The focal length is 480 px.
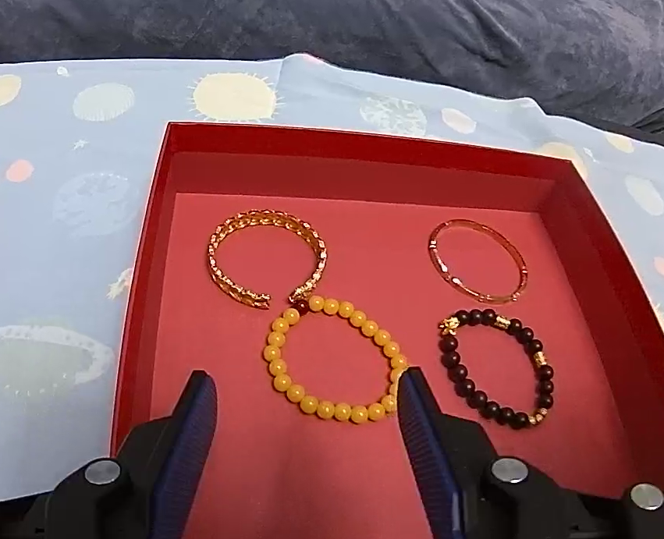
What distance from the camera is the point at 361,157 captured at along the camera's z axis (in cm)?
25.1

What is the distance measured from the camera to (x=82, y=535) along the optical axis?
0.189 feet

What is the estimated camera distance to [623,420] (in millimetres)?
215

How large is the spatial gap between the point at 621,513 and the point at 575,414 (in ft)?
0.559

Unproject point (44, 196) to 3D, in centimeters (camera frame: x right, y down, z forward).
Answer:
(-16.5, -4.1, 23.9)

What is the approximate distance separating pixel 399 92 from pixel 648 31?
948mm

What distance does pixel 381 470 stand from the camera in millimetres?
186

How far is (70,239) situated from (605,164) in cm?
40.8

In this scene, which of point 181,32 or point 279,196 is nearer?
point 279,196

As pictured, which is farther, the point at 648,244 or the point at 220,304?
the point at 648,244

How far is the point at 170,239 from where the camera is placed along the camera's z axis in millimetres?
236

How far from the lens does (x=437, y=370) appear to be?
220 mm

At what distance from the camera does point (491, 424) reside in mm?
207

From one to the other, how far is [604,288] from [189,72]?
1.054 ft

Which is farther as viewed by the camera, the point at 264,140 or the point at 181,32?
the point at 181,32

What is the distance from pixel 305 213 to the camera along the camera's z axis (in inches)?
10.35

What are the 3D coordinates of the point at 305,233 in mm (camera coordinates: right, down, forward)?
(-14, -19, 251)

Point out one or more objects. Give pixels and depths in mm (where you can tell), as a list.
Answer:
- red tray (647, 309): 206 mm
- thin gold bangle (477, 262)
- dark bead bracelet (498, 369)
- gold chain bangle (266, 256)
- yellow bead bracelet (334, 359)
